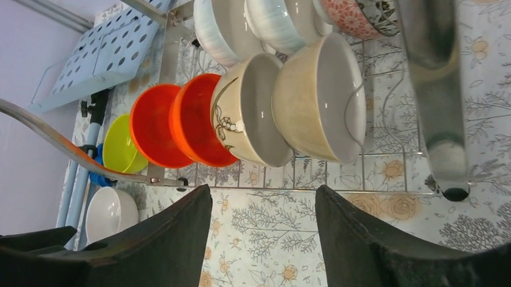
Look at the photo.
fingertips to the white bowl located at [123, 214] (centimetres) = 42.3
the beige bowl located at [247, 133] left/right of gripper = left
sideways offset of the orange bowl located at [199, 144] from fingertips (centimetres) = 7.3 to the left
